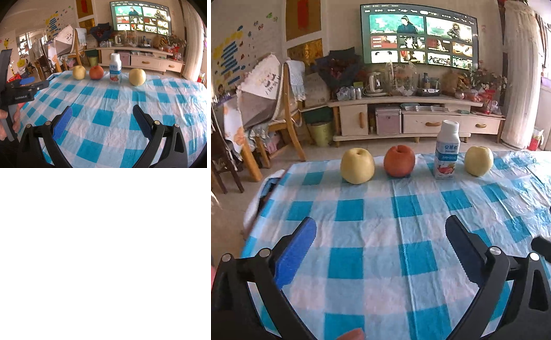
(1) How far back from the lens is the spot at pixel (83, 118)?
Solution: 0.23 metres
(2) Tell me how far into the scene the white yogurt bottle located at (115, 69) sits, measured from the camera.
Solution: 0.33 metres
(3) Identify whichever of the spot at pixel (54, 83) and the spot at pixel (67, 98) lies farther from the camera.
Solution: The spot at pixel (54, 83)
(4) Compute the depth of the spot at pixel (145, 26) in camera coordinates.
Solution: 1.01 metres
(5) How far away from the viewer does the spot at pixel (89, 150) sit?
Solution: 0.15 metres
